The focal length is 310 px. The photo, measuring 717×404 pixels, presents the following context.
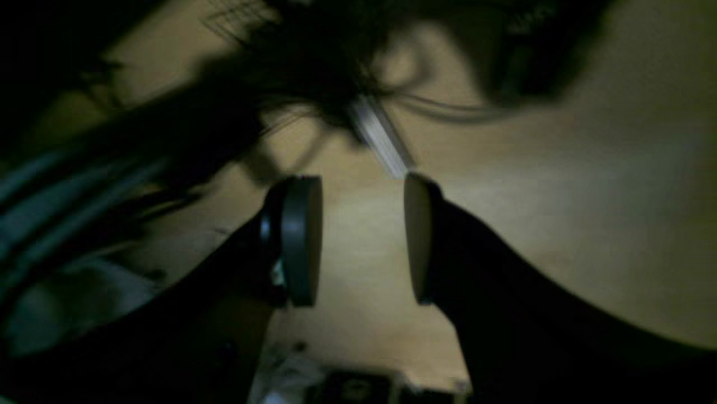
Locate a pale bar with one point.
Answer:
(383,139)

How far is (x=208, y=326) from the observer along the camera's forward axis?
0.196 ft

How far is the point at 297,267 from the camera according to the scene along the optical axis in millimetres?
86

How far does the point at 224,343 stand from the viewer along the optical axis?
0.066 meters

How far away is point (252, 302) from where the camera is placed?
0.252 feet

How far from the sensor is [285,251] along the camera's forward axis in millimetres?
84
